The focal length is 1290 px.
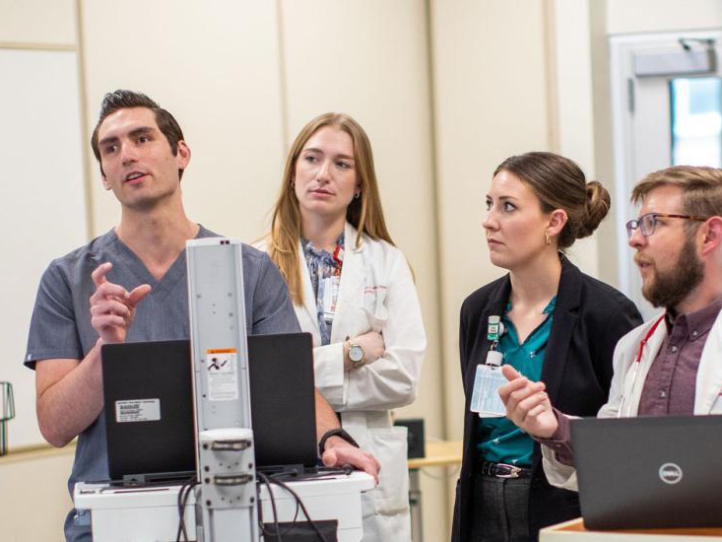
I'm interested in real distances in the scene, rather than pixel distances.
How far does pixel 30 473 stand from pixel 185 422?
229 cm

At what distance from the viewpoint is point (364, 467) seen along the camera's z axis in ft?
6.73

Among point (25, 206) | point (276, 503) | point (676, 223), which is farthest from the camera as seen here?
point (25, 206)

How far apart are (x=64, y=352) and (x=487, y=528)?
0.92m

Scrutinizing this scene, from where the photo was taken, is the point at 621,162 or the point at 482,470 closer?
the point at 482,470

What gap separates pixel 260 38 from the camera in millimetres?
4615

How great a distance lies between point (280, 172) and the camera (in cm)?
461

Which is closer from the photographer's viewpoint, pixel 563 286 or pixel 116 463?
pixel 116 463

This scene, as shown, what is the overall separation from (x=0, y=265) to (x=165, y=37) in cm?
94

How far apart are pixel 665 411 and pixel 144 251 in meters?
1.01

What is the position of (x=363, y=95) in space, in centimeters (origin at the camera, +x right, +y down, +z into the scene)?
(1, -66, 486)

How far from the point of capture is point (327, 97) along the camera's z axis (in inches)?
188

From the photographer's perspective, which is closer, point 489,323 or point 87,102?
point 489,323

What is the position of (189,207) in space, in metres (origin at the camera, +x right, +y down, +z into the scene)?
(-0.58, -0.21, 4.40)

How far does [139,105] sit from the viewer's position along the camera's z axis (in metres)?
2.53

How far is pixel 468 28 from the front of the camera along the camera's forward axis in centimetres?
495

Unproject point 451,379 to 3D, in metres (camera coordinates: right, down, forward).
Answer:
(0.36, 0.43, 5.04)

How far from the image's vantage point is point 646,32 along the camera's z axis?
4684 mm

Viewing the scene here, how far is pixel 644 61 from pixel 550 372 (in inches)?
95.5

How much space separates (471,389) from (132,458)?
34.0 inches

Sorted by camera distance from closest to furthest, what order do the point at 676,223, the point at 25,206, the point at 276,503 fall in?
the point at 276,503 < the point at 676,223 < the point at 25,206

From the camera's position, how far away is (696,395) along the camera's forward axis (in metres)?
2.24

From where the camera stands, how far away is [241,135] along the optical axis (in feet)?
14.9
